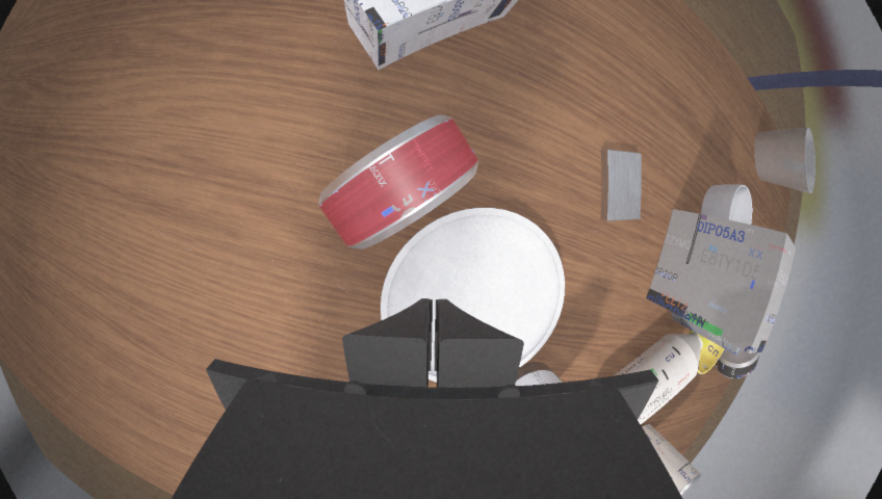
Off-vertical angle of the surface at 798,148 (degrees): 5
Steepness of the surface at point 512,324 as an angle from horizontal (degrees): 0
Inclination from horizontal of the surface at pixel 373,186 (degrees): 14
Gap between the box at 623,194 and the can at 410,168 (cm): 13.0
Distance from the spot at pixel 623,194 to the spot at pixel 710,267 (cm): 11.1
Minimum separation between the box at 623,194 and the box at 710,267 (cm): 6.0
